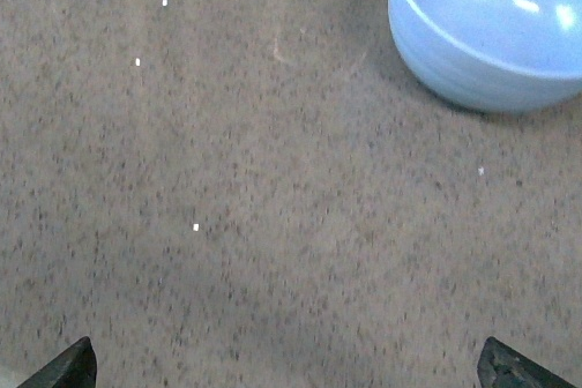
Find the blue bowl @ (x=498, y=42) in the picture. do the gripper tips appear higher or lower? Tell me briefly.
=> The gripper tips are lower in the picture.
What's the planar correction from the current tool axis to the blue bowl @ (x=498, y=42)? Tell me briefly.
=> Shift 15.9 centimetres to the right and 4.2 centimetres up.
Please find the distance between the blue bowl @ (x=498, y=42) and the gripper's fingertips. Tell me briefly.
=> Estimated at 29.8 centimetres.
